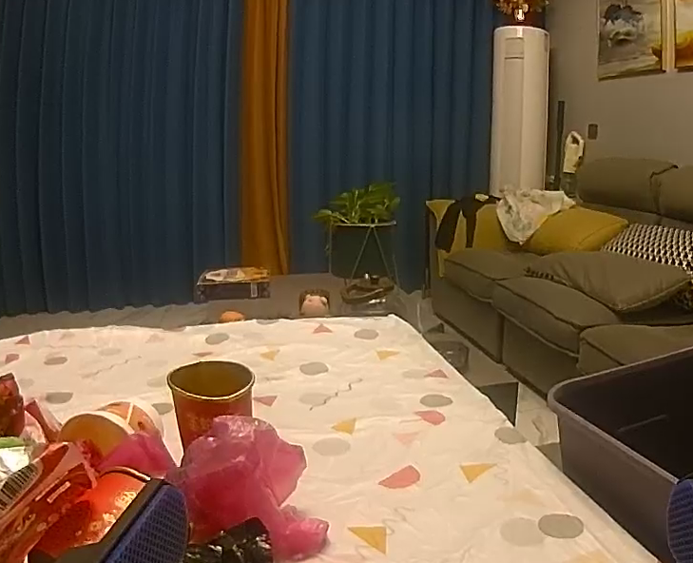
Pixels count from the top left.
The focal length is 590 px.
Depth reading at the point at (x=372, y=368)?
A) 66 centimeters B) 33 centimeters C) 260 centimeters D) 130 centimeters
A
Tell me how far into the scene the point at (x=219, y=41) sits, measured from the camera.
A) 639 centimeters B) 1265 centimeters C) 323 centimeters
C
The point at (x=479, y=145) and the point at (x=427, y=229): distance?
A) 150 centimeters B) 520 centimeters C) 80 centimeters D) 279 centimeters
C
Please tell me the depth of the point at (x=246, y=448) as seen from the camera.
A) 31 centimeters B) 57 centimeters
A
